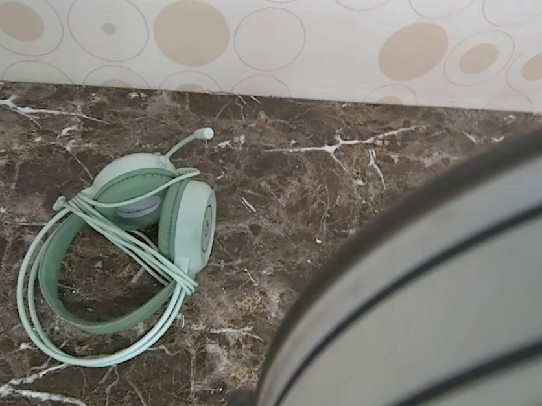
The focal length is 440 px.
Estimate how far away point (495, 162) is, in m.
0.062
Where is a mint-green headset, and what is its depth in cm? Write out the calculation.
Pixel: (141, 193)
Edges: (58, 199), (195, 281)
Size in pixels = √((195 - 58)² + (281 - 199)²) = 160 px
Actual size ≈ 18.3 cm
Distance from the camera = focal length · actual size / size in pixels = 440 · 18.3 / 160 = 50.3 cm
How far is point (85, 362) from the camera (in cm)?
42.2
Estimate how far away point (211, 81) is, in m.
0.678
